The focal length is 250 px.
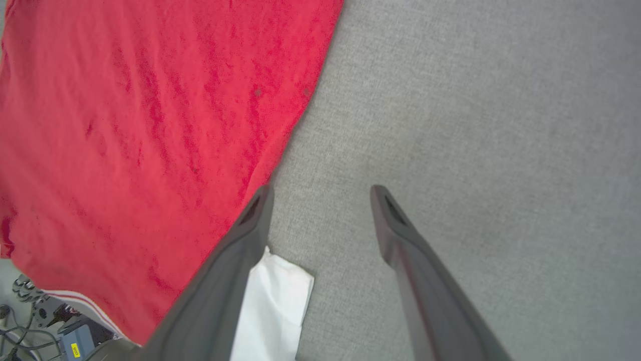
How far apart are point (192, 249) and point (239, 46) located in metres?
0.172

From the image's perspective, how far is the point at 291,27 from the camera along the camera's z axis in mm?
191

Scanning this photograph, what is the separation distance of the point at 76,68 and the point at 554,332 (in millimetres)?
463

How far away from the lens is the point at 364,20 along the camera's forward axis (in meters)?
0.188

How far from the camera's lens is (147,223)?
0.690ft

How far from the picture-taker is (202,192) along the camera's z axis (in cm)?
20.2

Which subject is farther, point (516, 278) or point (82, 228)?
point (82, 228)

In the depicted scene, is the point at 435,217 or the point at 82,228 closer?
the point at 435,217

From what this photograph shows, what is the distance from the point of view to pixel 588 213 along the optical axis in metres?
0.172

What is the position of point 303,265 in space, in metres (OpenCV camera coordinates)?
(-0.012, 0.070, 0.196)

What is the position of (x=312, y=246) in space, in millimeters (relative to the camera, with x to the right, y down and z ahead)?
(-5, 55, 194)

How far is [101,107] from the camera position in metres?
0.211

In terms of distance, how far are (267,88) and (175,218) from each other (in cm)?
13.3

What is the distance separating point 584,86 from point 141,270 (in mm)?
395

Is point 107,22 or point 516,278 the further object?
point 107,22

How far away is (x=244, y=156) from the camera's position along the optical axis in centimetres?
19.6

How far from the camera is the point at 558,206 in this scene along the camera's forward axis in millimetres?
174

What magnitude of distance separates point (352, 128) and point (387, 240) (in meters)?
0.120

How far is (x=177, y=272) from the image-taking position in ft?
0.687

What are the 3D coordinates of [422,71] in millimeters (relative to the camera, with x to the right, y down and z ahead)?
(79, -80, 183)

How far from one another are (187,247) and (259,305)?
0.078 meters
